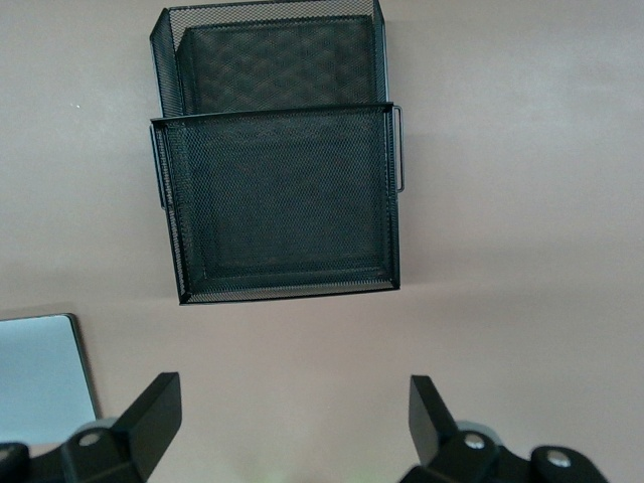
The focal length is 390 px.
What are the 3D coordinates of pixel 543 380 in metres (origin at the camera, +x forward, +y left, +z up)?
(0.613, -0.349, -0.219)

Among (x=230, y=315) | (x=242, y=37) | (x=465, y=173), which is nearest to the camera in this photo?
(x=242, y=37)

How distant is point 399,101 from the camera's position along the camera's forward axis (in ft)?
1.75

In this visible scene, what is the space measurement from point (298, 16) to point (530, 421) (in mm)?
703

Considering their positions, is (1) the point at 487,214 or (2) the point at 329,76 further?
(1) the point at 487,214

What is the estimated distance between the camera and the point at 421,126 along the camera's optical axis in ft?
1.77

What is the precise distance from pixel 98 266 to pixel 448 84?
22.25 inches

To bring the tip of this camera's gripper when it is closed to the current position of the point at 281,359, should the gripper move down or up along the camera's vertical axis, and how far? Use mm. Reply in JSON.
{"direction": "down", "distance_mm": 121}

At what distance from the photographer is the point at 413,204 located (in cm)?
56.0

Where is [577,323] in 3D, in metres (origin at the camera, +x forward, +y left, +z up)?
(0.595, -0.390, -0.124)

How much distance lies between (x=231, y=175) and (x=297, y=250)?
138 mm

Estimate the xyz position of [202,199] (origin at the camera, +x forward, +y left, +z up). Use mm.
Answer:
(509, 159, 57)

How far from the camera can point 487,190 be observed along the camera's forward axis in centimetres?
55.7

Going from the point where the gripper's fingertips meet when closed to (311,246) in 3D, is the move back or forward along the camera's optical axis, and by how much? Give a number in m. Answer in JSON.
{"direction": "forward", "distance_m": 0.395}

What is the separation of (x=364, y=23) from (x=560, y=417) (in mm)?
671

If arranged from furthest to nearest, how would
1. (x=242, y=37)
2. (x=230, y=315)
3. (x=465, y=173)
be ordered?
(x=230, y=315) → (x=465, y=173) → (x=242, y=37)

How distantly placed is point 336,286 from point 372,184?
0.17 m

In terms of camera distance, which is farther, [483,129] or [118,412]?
[118,412]

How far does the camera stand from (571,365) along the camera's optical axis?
609 millimetres

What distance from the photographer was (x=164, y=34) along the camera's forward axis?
0.42 metres

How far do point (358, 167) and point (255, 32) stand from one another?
0.734ft

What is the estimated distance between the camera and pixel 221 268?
56.3cm

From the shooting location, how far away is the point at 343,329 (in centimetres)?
59.4

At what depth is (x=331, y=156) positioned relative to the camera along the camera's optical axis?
538 mm

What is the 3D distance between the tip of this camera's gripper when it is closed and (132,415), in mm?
67

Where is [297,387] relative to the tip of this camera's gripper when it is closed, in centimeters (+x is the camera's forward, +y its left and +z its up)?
(44.9, 3.2, -16.9)

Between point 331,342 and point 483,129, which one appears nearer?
point 483,129
